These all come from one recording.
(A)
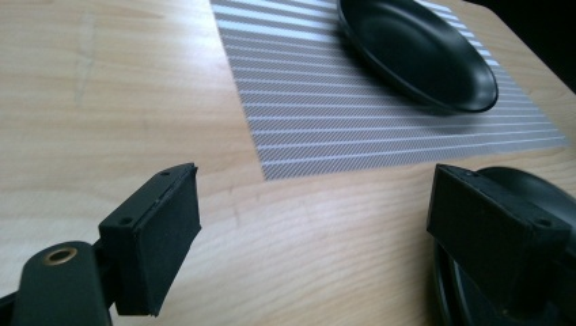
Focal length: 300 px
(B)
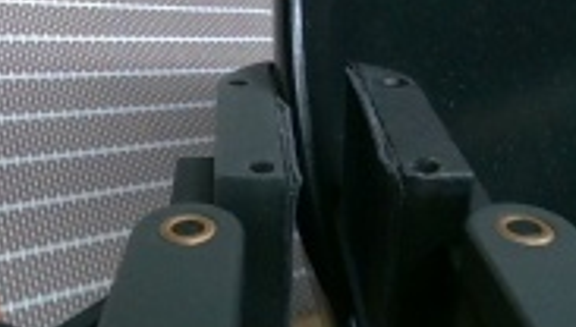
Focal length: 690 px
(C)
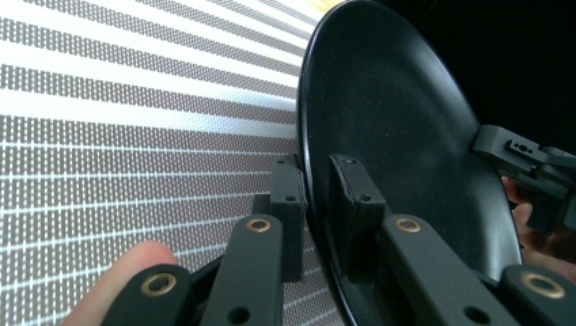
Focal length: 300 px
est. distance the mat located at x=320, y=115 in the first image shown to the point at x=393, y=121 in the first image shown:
3.1 in.
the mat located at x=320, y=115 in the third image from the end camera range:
9.6 in.
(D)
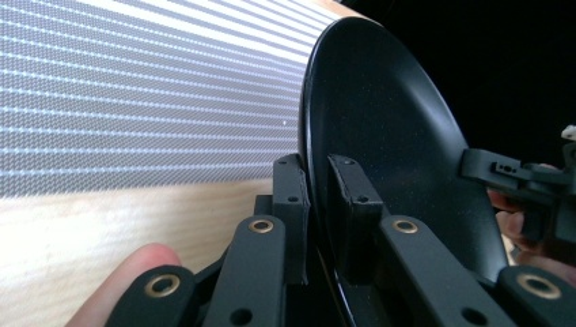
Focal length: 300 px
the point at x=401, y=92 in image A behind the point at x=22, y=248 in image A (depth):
7.1 in.
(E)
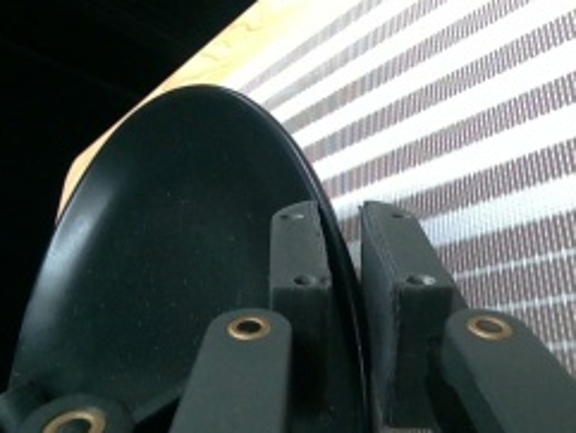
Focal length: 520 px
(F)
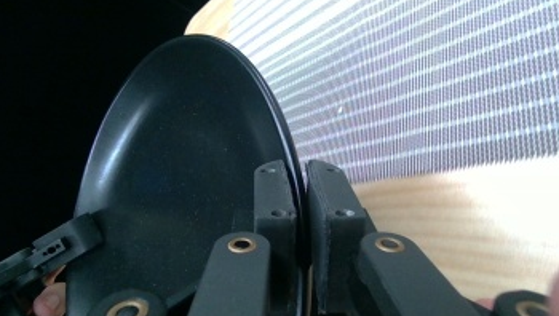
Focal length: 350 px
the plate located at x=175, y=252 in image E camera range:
7.5 in.
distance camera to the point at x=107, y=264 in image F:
8.6 in.
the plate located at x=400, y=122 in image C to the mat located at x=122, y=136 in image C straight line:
6.4 in.
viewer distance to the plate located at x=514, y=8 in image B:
7.8 in.
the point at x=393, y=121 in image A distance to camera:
10.9 in.
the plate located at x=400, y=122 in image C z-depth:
7.6 in.
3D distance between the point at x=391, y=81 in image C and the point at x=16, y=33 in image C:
7.9 in.
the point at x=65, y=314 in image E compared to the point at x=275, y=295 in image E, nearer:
The point at x=275, y=295 in image E.
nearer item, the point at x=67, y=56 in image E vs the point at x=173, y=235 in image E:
The point at x=173, y=235 in image E.
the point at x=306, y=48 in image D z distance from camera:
15.4 in.
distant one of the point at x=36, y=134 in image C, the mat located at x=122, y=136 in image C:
The mat located at x=122, y=136 in image C.
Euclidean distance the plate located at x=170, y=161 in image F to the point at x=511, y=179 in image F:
6.8 in.
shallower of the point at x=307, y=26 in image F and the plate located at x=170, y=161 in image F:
The plate located at x=170, y=161 in image F.
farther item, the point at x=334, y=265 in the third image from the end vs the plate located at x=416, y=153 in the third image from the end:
The plate located at x=416, y=153 in the third image from the end.
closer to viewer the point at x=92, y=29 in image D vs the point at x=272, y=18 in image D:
The point at x=92, y=29 in image D.
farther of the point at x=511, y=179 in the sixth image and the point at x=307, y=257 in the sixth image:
The point at x=511, y=179 in the sixth image.
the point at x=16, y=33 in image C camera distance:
4.9 in.
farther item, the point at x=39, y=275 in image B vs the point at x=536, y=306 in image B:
The point at x=39, y=275 in image B.
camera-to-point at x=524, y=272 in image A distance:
2.6 in.
